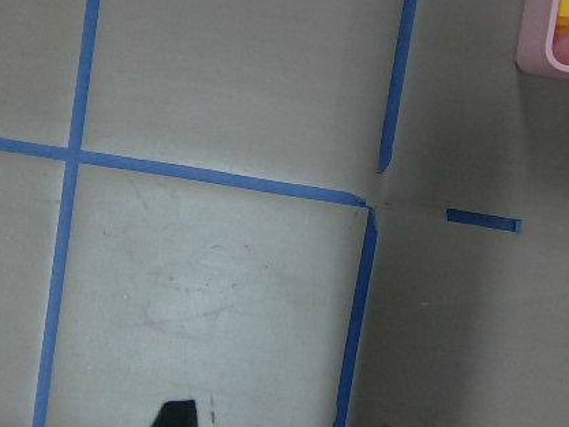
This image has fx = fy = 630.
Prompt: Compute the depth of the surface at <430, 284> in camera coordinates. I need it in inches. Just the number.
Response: 19.7

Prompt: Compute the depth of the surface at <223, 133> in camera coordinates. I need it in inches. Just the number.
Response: 19.6

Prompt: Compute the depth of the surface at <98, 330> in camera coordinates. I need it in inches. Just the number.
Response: 20.8

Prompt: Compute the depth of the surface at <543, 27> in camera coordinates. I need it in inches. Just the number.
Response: 15.2

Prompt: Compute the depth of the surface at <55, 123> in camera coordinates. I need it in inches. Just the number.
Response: 20.0

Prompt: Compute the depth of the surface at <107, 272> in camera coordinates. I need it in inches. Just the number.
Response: 20.5

